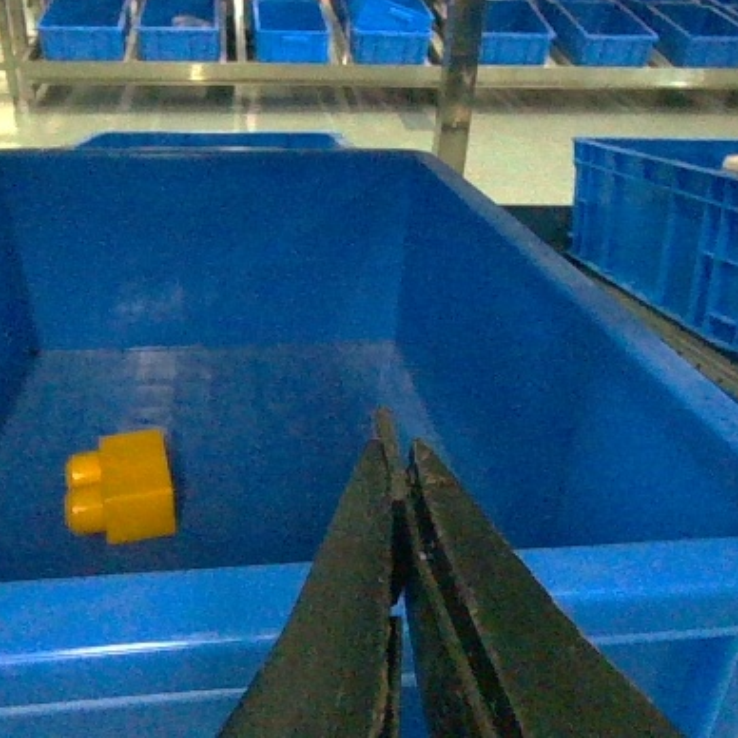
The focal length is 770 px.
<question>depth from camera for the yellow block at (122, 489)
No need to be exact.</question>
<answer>Approximately 42 cm.</answer>
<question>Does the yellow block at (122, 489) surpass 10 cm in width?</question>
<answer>No.</answer>
